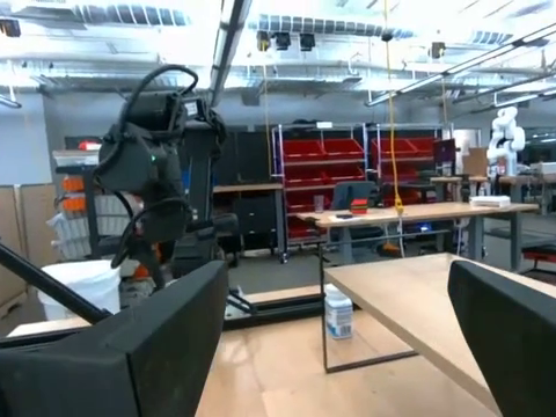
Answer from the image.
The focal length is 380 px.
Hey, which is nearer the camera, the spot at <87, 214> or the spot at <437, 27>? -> The spot at <87, 214>.
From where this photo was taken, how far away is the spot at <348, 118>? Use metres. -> 4.85m.
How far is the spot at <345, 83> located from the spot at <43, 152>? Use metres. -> 3.74m.
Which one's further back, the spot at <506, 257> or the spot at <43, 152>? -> The spot at <43, 152>.
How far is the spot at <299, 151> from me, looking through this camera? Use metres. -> 4.13m.
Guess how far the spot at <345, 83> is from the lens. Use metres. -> 4.72m.
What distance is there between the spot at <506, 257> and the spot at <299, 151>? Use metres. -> 2.28m.
